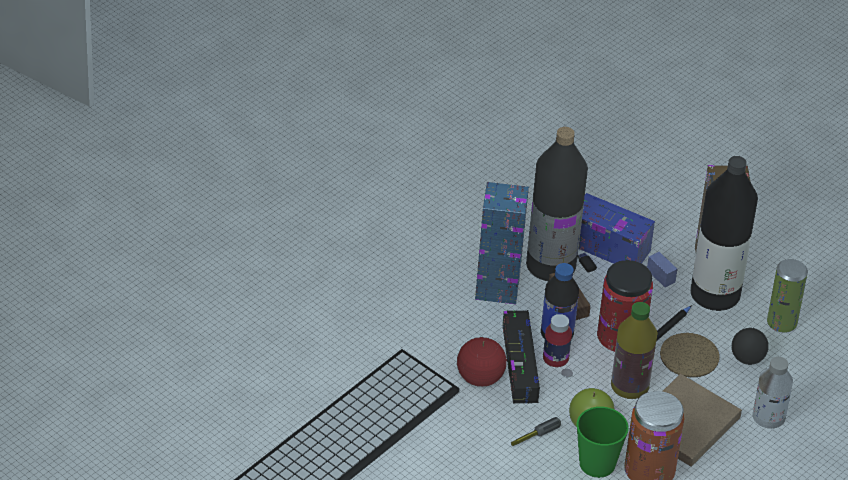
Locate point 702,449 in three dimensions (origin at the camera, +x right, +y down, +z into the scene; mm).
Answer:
(457, 343, 4763)

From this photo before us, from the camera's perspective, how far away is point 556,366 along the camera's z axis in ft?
16.093

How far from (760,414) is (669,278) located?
344 millimetres

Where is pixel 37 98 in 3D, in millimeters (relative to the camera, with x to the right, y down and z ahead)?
(-709, -259, 5326)

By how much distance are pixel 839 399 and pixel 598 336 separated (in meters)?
0.419

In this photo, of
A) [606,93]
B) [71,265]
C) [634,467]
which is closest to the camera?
[634,467]

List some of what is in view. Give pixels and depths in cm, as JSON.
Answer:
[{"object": "bottle", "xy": [557, 341], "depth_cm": 486.3}]

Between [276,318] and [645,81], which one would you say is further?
[645,81]

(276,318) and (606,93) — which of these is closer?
(276,318)

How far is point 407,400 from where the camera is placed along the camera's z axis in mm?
4818

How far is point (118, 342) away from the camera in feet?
16.074

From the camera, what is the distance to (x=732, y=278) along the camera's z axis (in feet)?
16.305

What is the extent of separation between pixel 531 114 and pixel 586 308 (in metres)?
0.525

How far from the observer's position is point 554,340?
486.3 centimetres

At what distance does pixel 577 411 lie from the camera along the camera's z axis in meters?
4.766

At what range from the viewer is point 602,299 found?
4889 mm

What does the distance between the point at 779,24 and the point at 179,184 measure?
1.228 meters

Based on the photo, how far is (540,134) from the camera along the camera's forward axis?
17.459 ft
